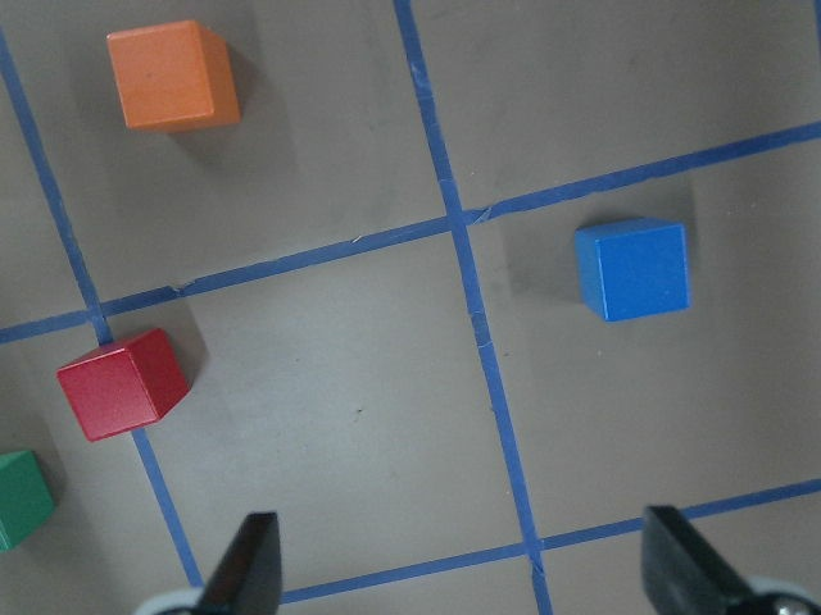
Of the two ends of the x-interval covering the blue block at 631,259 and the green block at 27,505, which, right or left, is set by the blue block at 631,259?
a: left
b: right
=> b: right
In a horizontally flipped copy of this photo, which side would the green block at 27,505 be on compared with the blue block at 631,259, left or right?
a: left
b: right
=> b: right
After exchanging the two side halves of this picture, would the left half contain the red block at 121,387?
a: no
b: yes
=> a: no
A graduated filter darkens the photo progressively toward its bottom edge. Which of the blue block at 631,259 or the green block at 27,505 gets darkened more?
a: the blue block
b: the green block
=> b: the green block
